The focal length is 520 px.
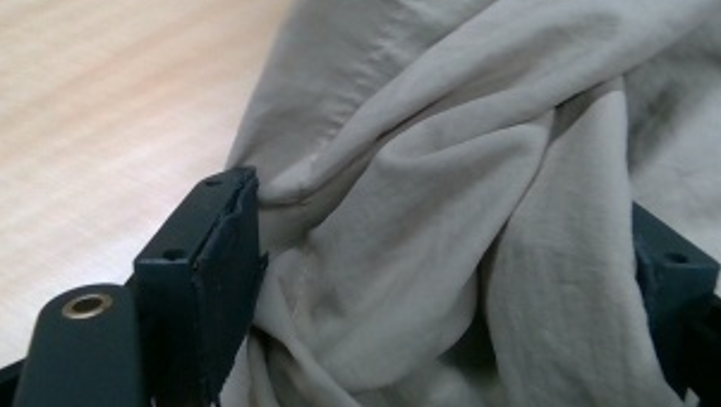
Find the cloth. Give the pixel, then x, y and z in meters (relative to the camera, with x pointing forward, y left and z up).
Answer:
[463,130], at (0.095, -0.019, 0.013)

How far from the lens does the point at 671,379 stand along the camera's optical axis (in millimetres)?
74

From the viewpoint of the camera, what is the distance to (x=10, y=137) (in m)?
0.130

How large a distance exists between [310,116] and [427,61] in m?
0.025

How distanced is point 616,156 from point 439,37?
43 millimetres

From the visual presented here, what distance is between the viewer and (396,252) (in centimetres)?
9.2

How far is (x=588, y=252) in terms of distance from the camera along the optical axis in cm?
7.6

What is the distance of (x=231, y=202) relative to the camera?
0.085 m

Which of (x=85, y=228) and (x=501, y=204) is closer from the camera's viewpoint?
(x=501, y=204)

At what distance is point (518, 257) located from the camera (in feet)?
0.274

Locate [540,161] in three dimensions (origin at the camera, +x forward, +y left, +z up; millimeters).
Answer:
(92, -31, 7)

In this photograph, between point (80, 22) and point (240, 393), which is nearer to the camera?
point (240, 393)

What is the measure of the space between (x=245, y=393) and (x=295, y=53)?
0.209 feet

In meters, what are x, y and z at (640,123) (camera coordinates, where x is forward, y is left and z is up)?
(0.115, -0.062, 0.018)

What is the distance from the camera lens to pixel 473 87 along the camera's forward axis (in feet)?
0.325

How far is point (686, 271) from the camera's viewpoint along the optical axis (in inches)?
2.74

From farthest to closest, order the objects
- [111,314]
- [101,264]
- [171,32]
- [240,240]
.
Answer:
[171,32] > [101,264] > [240,240] > [111,314]

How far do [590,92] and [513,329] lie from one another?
0.048 meters
